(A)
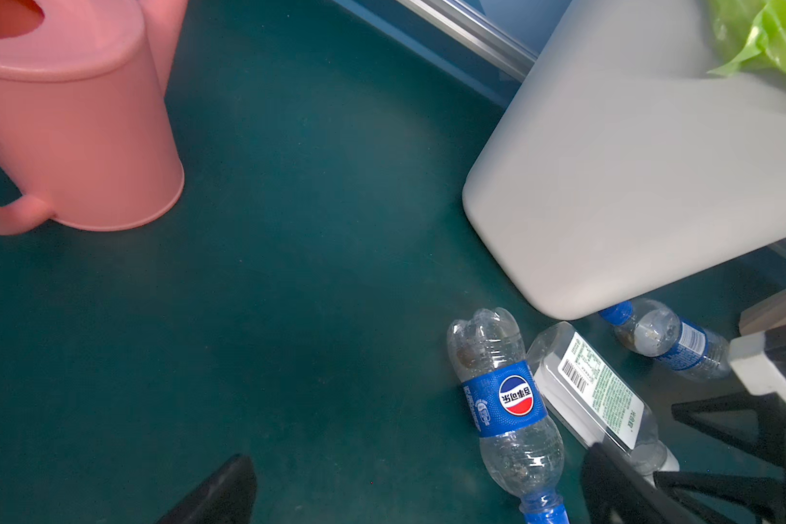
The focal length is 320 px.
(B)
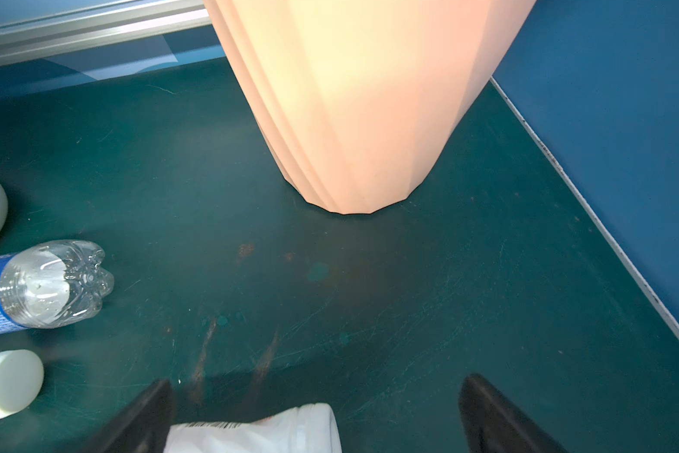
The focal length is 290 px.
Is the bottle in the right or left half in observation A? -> Right.
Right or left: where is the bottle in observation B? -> Left.
